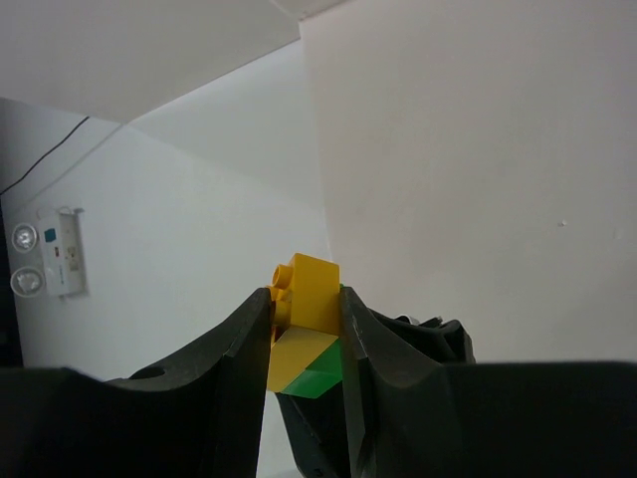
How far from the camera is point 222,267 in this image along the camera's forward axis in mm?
981

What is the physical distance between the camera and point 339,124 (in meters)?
0.72

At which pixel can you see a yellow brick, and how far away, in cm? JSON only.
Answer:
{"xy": [311, 289], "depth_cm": 13.8}

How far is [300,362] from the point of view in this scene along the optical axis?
150 millimetres

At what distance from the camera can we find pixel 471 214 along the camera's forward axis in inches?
24.68

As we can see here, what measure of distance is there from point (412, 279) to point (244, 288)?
0.44 metres

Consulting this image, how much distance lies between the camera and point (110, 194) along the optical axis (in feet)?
4.04

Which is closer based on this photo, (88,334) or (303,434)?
(303,434)

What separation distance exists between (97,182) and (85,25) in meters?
0.65

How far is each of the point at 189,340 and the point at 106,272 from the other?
0.43 m

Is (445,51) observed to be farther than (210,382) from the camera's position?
Yes

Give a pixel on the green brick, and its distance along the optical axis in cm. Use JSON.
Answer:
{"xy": [323, 373], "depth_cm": 15.8}

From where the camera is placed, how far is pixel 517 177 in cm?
59.5

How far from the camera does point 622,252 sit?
1.770 ft

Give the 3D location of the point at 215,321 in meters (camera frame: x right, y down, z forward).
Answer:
(-0.267, 0.202, 1.000)

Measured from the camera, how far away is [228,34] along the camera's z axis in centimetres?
80.7

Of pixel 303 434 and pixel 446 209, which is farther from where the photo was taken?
pixel 446 209

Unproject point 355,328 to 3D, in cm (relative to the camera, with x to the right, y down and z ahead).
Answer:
(0.9, 2.2, 9.9)

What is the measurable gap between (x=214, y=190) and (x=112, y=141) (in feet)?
1.58
